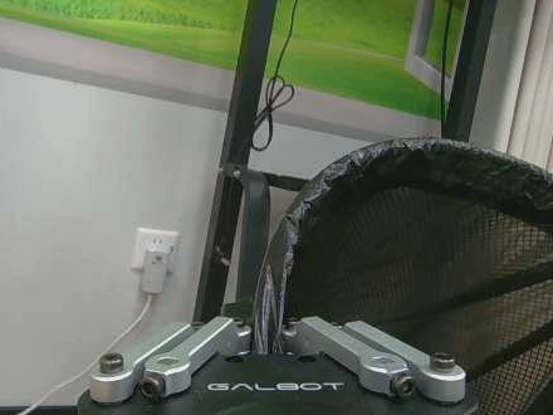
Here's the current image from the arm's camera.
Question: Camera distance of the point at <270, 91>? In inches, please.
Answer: 41.1

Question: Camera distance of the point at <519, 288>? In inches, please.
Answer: 11.0

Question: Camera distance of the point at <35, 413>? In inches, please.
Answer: 36.7

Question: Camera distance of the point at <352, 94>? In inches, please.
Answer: 44.5

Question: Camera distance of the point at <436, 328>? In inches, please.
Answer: 11.3

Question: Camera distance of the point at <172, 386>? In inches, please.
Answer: 5.5

